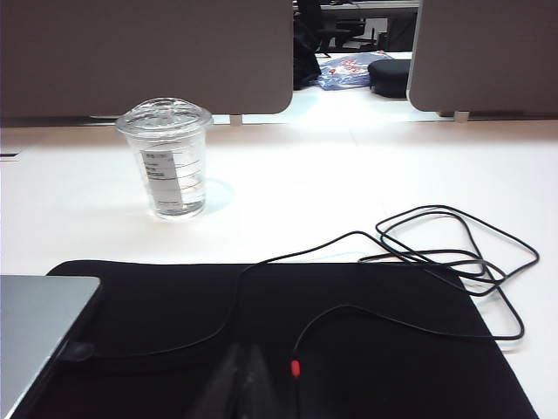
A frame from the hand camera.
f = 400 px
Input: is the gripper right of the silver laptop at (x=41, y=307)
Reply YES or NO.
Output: YES
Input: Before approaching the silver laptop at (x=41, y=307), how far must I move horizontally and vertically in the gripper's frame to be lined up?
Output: left: 17.0 cm and down: 13.0 cm
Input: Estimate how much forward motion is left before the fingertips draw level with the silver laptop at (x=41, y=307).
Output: ~14.3 cm
